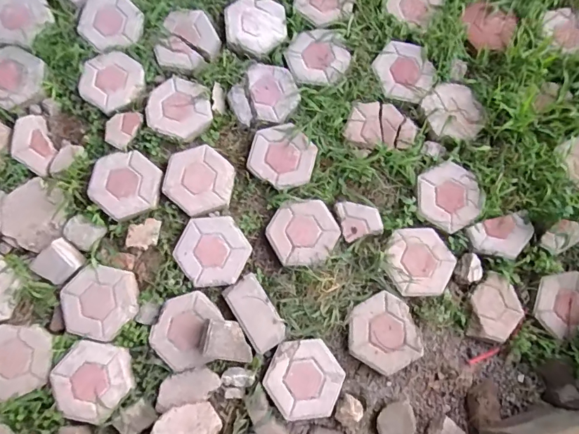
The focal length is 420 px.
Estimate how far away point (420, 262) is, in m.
1.190
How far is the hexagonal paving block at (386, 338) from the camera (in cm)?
115.1
